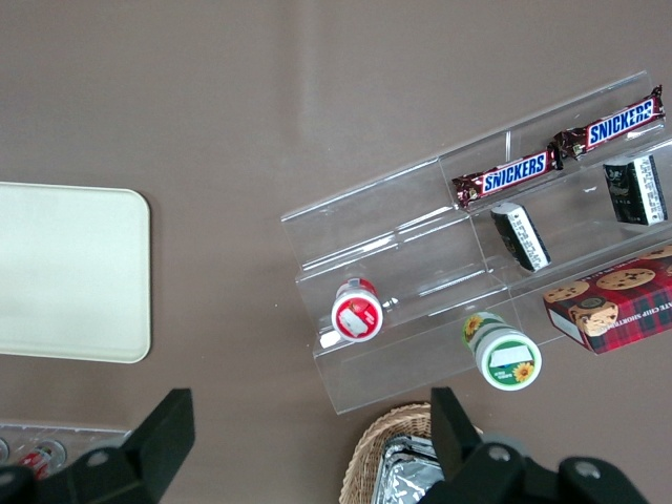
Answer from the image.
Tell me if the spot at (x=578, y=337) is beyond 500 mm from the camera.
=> no
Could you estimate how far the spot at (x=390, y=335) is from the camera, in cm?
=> About 58.1 cm.
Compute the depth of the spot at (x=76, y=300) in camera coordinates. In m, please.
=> Close to 0.616 m.
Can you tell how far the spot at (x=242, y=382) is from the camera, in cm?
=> It's about 61.7 cm away.
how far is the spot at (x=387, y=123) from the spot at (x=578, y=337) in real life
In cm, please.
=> ~34.2 cm
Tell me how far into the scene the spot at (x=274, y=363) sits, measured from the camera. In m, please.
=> It's roughly 0.610 m from the lens.
